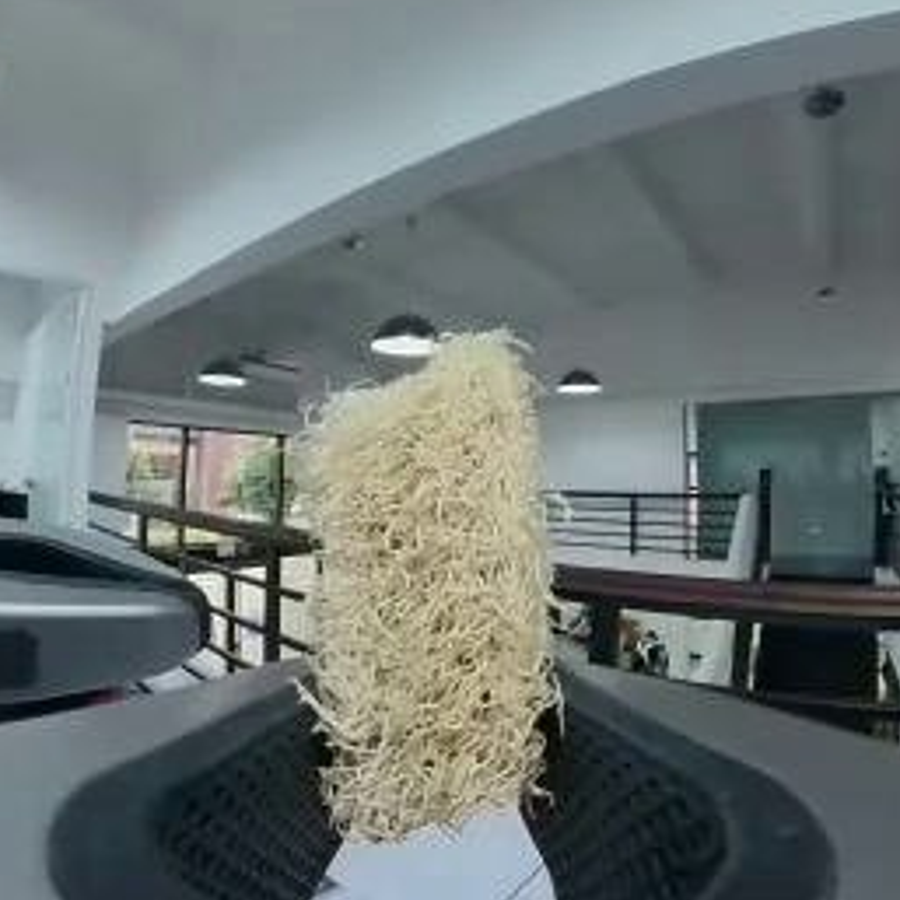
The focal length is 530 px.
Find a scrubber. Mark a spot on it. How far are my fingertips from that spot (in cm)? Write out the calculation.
Where the fingertips would meet: at (422, 659), depth ~ 10.7 cm
Scrubber: at (428, 583), depth ~ 8.3 cm
Ahead = object depth - fingertip depth = 8.3 - 10.7 = -2.4 cm
Right of the fingertips ~ 0.3 cm
Down from the fingertips ~ -2.5 cm
Total distance = sqrt(ahead**2 + right**2 + down**2) = sqrt((-2.4)**2 + 0.3**2 + (-2.5)**2) = 3.5 cm
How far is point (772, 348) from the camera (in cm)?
496.3
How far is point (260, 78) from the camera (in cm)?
221.2
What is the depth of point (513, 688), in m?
0.081
